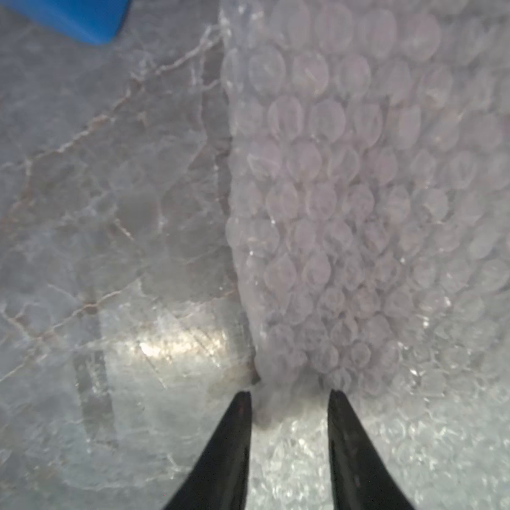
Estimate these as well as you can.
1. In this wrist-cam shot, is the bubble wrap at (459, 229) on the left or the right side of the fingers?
right
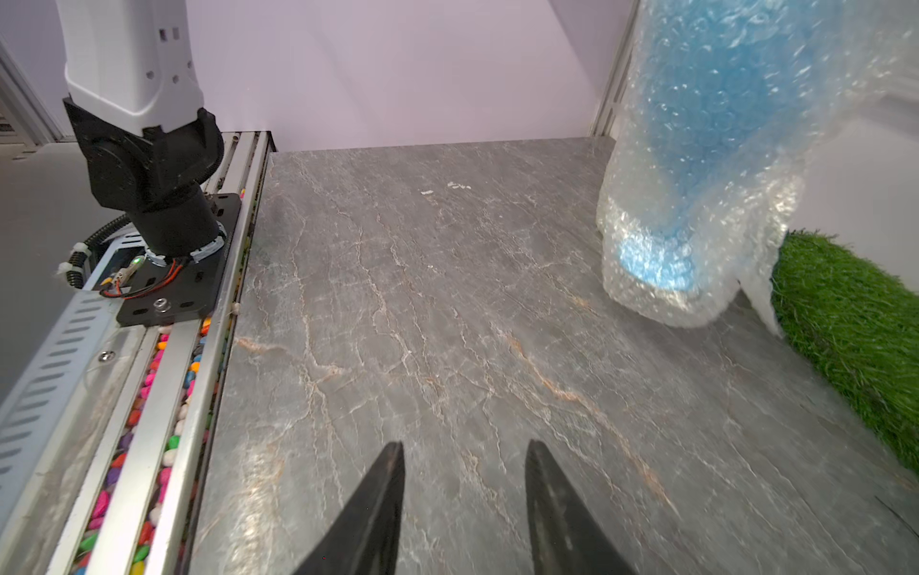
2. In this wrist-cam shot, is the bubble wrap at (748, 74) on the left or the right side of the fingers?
right
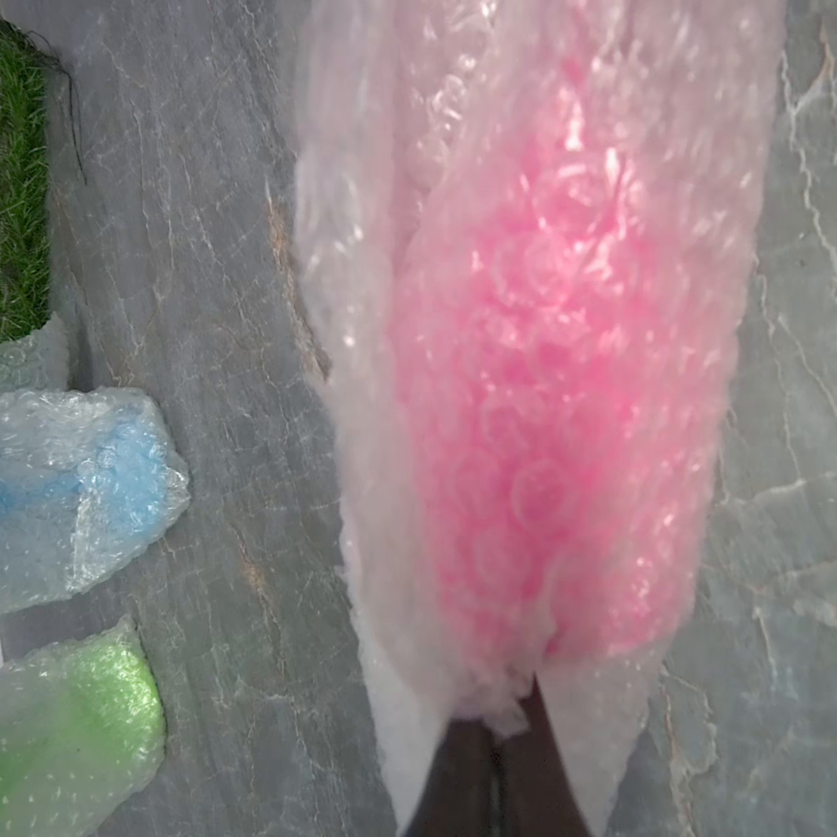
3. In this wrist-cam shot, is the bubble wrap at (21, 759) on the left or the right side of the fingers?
left
